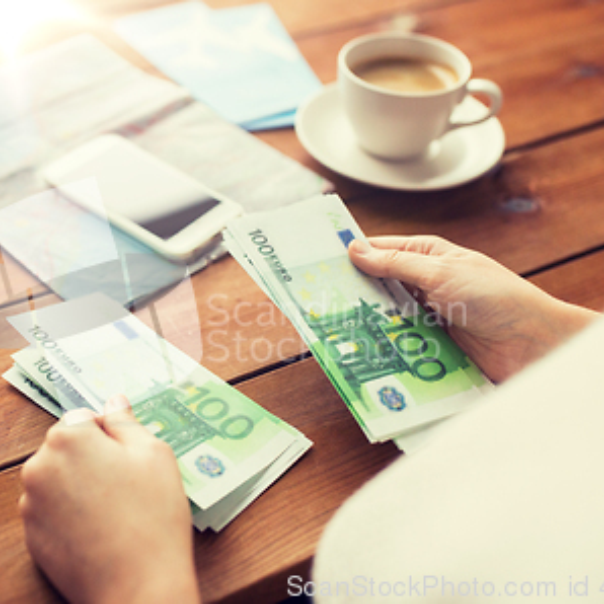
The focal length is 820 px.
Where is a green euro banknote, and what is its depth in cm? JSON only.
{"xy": [163, 398], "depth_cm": 37.2}
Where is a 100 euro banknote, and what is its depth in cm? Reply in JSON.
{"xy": [355, 319], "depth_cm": 39.7}
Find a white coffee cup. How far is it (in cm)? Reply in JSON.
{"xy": [406, 108], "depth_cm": 47.1}
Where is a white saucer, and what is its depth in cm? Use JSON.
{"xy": [398, 175], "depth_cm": 49.8}
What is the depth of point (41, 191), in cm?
48.2
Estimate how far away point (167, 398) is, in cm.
37.3
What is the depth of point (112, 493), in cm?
32.4
